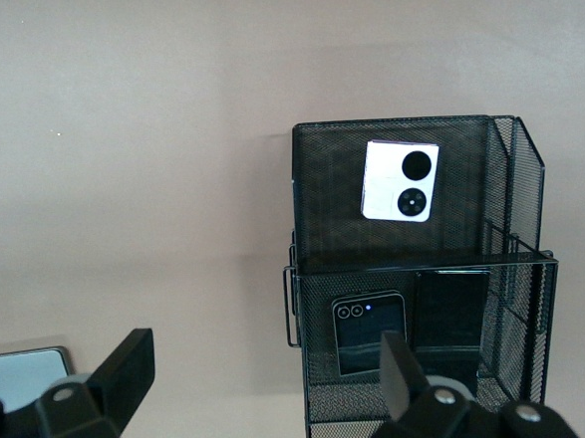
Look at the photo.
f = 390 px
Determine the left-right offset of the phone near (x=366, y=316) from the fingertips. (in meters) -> Right: 0.08 m
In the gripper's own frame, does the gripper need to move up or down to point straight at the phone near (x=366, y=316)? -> Down
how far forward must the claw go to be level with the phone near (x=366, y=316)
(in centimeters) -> Approximately 21 cm
